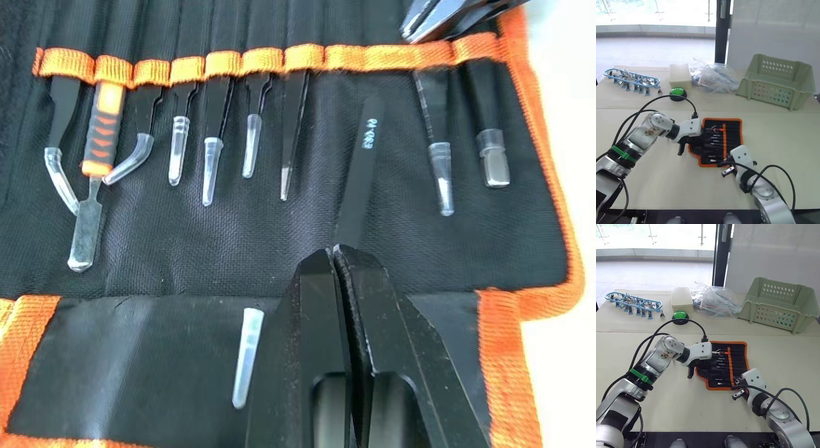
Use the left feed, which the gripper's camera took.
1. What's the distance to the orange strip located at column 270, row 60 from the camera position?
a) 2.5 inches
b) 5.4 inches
b)
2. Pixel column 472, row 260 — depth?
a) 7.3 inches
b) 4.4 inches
b)
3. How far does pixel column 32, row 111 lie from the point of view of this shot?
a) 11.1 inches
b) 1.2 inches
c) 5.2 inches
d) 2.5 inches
c)
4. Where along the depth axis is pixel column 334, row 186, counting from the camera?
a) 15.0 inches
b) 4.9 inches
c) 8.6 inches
b)
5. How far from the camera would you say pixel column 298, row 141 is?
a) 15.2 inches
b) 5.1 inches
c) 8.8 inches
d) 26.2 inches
b)
